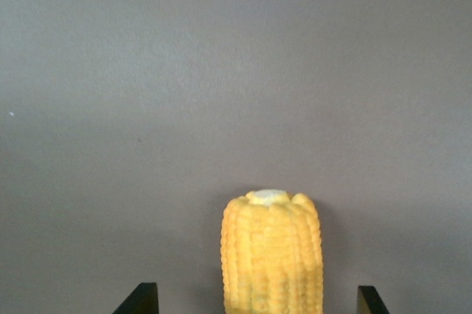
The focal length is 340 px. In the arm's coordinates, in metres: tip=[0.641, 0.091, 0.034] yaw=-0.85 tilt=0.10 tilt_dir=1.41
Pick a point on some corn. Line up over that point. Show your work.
Corn: pixel (272, 283)
Going straight down, the gripper lands at: (260, 293)
Error right in the image ≈ 0.007 m
Error up in the image ≈ 0.008 m
Image right, in the arm's axes = (cos(yaw), sin(yaw)) = (cos(-0.85), sin(-0.85)) = (0.660, -0.751)
Image up, in the arm's axes = (-sin(yaw), cos(yaw)) = (0.751, 0.660)
Move = error right × image right + error up × image up = 0.007 × (0.660, -0.751) + 0.008 × (0.751, 0.660) = (0.011, 0.000) m
Goal = tip + move = (0.641, 0.091) + (0.011, 0.000) = (0.652, 0.091) m
Distance to move = √(0.011² + 0.000²) = 0.011 m
Lined up to begin with (within 0.02 m)? 0.011 < 0.02, so yes
